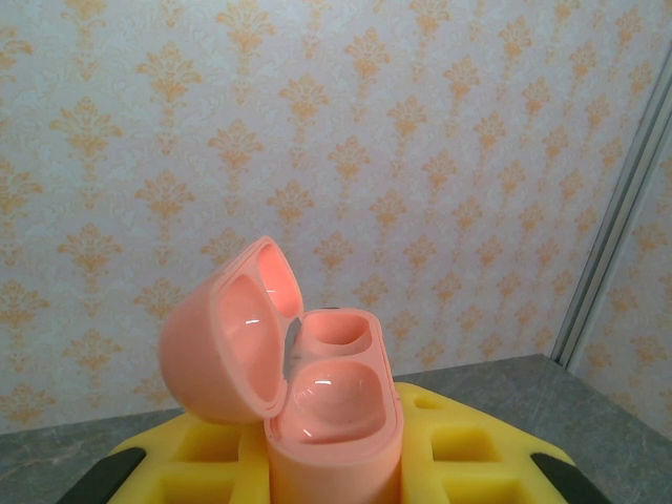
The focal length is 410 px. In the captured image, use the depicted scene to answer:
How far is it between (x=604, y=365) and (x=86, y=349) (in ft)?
2.88

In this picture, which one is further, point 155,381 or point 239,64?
point 155,381

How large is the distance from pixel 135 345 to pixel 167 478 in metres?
0.48

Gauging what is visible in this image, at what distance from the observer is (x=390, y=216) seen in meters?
0.57

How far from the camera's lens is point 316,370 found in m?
0.08

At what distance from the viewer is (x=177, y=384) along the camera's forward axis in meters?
0.06

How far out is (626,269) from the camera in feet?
2.47

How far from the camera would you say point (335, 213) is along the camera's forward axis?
0.54 m

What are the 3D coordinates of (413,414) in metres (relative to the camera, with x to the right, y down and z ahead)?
(0.016, 0.031, 0.079)

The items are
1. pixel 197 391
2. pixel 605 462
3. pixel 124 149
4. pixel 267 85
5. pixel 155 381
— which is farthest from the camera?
pixel 605 462

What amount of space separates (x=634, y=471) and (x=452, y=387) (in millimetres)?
260

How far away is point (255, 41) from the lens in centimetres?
42.5

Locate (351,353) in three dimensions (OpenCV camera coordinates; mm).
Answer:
(4, 21, 85)

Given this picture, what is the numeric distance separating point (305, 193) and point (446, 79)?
0.24 meters

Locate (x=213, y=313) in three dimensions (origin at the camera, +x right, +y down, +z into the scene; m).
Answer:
(-0.018, 0.009, 0.064)

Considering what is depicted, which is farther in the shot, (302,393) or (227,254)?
(227,254)

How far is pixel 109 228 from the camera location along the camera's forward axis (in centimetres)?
43.4

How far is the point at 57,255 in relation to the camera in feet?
1.39

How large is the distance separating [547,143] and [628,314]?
36.9 cm

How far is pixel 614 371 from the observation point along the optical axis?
2.537 ft

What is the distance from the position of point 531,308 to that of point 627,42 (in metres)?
0.46

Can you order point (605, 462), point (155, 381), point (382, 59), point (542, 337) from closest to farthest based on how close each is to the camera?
1. point (382, 59)
2. point (155, 381)
3. point (605, 462)
4. point (542, 337)
